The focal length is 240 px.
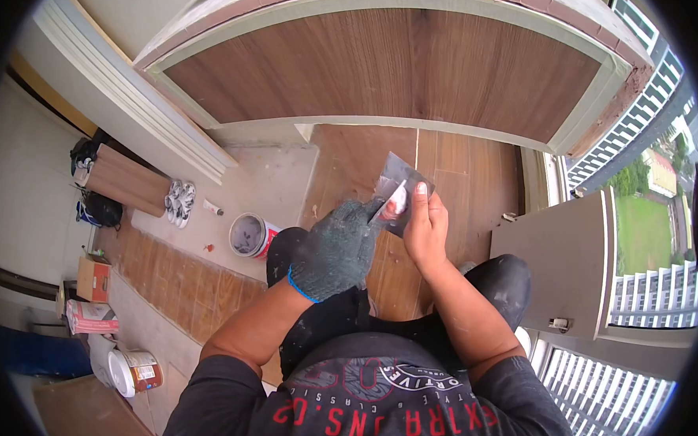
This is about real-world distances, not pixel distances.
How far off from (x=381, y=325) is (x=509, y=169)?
33.44 inches

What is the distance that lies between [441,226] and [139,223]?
1936 millimetres

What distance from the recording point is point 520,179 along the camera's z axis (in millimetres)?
809

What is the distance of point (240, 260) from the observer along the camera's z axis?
1.02 metres

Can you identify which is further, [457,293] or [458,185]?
[458,185]

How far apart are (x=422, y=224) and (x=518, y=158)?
0.88m

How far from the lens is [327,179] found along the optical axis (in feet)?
3.33

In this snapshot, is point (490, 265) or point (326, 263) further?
point (490, 265)

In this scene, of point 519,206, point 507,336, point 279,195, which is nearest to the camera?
point 507,336

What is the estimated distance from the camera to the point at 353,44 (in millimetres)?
217

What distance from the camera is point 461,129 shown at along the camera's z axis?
1.044ft

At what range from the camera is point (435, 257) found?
12.50 inches

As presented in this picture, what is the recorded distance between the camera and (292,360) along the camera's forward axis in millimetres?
458

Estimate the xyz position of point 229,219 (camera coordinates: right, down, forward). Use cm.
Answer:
(-57.7, 0.8, 106.9)

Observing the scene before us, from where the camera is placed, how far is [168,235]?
45.99 inches

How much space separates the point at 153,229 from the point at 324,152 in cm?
124.5

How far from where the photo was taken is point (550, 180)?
0.61 meters

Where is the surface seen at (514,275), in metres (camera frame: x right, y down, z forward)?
(0.304, 0.106, 0.360)

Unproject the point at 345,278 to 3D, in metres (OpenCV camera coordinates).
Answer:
(-0.005, 0.074, 0.293)

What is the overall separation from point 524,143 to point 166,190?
1712 millimetres

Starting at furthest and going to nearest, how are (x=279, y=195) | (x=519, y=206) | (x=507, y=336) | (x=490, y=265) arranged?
(x=279, y=195)
(x=519, y=206)
(x=490, y=265)
(x=507, y=336)

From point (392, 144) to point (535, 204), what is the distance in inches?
23.90
